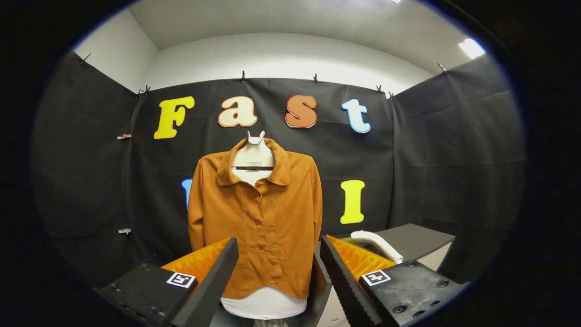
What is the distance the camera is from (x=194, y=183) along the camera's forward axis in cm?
49.0

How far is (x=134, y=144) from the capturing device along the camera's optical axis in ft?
2.518

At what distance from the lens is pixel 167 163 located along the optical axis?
816 mm

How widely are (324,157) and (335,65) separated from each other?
3.138 feet

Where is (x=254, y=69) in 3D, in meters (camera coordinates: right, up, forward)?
(-0.248, 0.789, 1.055)

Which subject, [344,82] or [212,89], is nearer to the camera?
[212,89]

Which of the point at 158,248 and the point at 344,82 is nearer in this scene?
the point at 158,248

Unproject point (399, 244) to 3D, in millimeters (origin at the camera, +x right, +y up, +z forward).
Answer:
(448, -368, 511)

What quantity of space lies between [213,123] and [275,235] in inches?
31.20

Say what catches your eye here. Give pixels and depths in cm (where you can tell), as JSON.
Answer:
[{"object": "orange shirt", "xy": [257, 223], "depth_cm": 47.1}, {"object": "dark counter", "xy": [419, 238]}, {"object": "white garment steamer", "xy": [381, 243], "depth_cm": 44.1}, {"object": "white torso form", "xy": [263, 304]}]

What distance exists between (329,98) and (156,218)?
144.7 centimetres

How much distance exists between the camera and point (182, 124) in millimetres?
864

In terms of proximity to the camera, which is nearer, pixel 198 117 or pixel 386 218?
pixel 198 117

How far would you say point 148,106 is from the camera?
0.823 metres

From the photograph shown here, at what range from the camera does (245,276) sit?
41.5cm

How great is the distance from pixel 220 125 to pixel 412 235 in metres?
1.207

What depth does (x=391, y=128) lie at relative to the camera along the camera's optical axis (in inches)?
45.92

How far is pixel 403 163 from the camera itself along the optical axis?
42.93 inches
